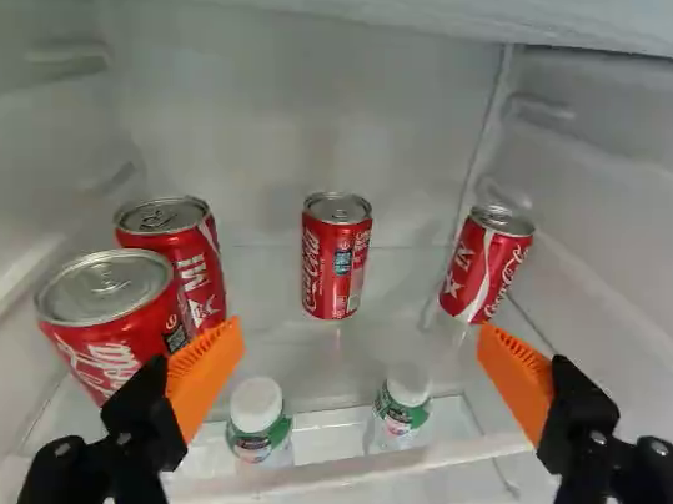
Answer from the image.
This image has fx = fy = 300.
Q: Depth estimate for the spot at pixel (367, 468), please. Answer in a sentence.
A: I'd estimate 0.177 m.
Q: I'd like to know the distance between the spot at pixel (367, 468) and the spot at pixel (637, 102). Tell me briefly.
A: About 0.300 m, straight-line.
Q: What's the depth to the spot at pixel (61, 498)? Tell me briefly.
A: 0.088 m from the camera.
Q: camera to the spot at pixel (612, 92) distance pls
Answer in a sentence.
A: I'd estimate 0.199 m.
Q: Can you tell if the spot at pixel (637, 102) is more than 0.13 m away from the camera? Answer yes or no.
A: yes
